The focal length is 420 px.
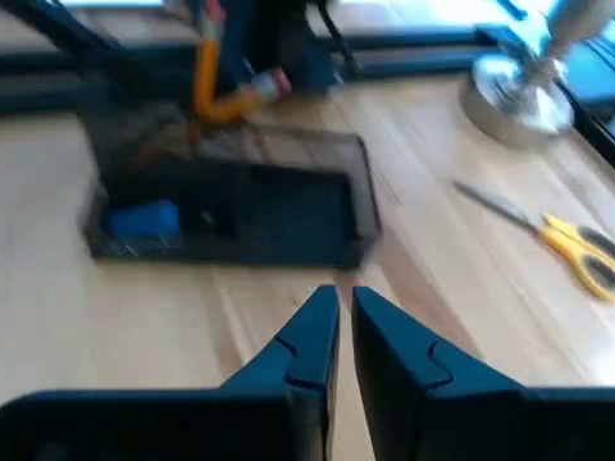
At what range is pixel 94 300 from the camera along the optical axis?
282mm

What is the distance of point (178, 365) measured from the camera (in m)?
0.27

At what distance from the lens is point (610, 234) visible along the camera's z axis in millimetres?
428

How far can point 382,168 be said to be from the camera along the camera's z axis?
1.349 feet

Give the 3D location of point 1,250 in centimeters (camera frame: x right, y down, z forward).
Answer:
(-21.2, 1.4, 28.7)

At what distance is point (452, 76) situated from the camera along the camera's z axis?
53.2 cm

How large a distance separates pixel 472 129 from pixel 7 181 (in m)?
0.46

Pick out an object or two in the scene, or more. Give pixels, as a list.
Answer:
- pencil [204, 80]

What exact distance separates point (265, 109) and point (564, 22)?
12.20 inches

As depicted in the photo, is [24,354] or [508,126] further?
[508,126]

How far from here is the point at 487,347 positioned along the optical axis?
1.062 ft

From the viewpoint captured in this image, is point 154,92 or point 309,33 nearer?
point 154,92

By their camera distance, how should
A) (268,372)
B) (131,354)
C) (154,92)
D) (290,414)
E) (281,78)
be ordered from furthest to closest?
1. (154,92)
2. (131,354)
3. (281,78)
4. (268,372)
5. (290,414)

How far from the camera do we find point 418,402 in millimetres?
60

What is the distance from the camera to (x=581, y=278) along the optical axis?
0.38 m

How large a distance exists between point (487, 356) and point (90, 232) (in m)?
0.30

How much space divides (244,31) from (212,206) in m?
0.21

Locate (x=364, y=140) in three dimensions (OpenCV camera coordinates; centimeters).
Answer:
(5.9, -9.3, 42.9)
